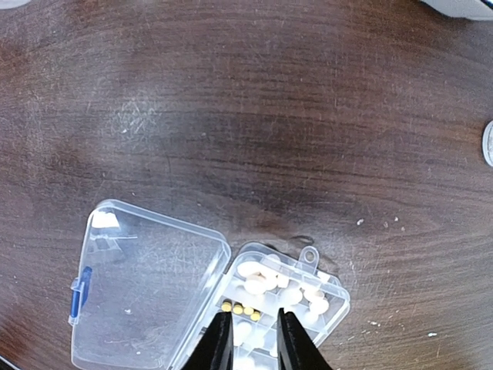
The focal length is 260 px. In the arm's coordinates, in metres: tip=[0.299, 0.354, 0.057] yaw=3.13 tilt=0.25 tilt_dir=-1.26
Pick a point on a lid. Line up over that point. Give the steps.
Lid: pixel (151, 269)
Where the gripper would land: (259, 278)
Offset right in the picture ≈ -0.064 m
Offset up in the picture ≈ -0.003 m
Picture right, in the arm's axes = (cos(yaw), sin(yaw)) = (cos(3.13), sin(3.13)) = (-1.000, 0.012)
Picture up, in the arm's axes = (-sin(yaw), cos(yaw)) = (-0.012, -1.000)
Move = offset right · picture right + offset up · picture up = -0.064 · (-1.000, 0.012) + (-0.003) · (-0.012, -1.000) = (0.064, 0.002) m
Goal = tip + move = (0.299, 0.354) + (0.064, 0.002) = (0.363, 0.356) m
Distance to move = √(0.064² + 0.002²) = 0.064 m
Lined up before the move (within 0.02 m)? 0.064 ≥ 0.02, so no
